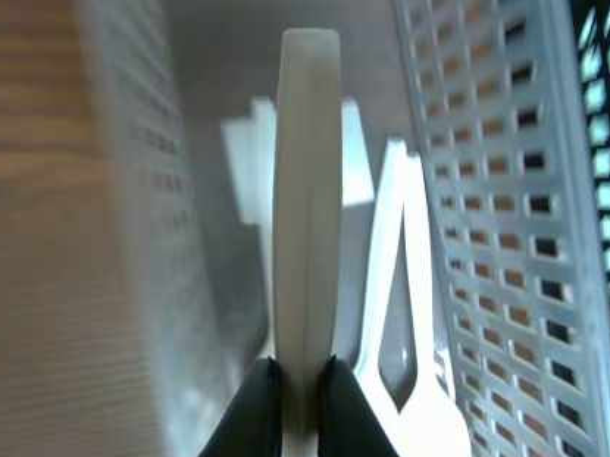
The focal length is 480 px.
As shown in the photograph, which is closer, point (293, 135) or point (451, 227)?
point (293, 135)

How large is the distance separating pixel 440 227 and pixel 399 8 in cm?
10.0

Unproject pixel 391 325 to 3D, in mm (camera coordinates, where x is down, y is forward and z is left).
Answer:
(45, 222, -40)

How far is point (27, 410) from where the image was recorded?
200 mm

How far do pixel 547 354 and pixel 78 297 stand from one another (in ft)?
0.596

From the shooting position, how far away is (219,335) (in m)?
0.211

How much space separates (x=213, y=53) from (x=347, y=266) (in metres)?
0.110

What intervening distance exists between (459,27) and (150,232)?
147 millimetres

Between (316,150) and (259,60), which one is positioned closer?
(316,150)

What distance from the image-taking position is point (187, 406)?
8.31 inches

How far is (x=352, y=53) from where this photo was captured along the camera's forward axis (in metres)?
0.211

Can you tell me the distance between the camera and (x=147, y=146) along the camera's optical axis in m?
0.200

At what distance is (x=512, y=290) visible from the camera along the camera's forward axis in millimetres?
174

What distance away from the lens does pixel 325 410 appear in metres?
0.071

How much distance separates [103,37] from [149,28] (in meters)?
0.019

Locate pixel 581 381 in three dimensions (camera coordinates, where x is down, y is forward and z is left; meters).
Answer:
(0.047, 0.149, -0.085)

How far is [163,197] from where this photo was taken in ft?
0.666

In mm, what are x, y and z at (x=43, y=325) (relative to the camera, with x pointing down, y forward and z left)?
(41, 199, 111)

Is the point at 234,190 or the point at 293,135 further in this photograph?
the point at 234,190

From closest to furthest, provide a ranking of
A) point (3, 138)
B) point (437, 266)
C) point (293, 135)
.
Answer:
point (293, 135) < point (3, 138) < point (437, 266)

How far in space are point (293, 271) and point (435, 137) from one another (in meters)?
0.144

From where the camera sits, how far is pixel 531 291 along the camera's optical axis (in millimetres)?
164

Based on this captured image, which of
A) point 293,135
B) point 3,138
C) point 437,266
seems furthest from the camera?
point 437,266
